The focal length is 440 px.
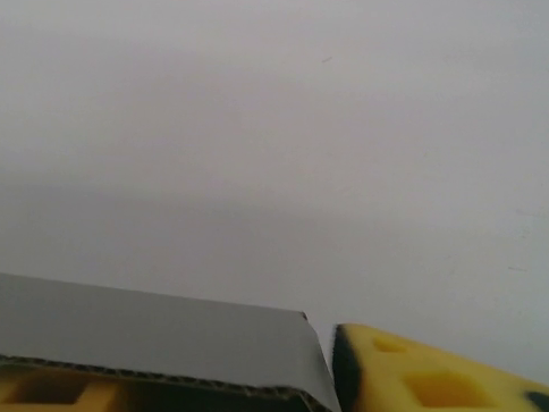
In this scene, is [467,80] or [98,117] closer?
[98,117]

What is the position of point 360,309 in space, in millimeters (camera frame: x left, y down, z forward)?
(-39, 47, 211)

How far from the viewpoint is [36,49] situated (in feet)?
0.897

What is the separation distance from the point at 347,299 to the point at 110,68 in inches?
7.77

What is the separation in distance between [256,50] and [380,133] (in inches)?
3.79

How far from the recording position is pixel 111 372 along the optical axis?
0.070 metres

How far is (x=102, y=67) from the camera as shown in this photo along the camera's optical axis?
26.9 cm

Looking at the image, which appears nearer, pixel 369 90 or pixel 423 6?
pixel 369 90

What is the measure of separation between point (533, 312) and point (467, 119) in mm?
112

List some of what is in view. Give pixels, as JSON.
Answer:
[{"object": "box wall", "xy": [107, 331]}]

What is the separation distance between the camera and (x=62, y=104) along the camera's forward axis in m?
0.254

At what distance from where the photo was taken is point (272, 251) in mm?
221

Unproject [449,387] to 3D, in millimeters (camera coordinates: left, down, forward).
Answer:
(-29, 30, 76)

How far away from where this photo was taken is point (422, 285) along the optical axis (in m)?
0.218

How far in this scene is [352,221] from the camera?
230mm

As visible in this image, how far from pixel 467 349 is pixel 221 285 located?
114 mm

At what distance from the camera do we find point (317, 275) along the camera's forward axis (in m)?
0.217
